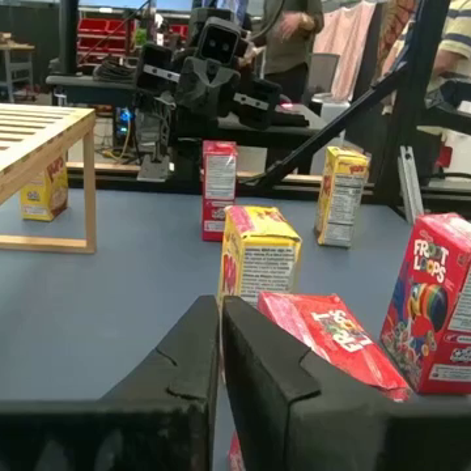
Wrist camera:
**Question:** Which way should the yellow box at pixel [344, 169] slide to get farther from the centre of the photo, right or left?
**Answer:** right

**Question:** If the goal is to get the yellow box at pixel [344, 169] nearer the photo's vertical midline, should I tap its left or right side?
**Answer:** right

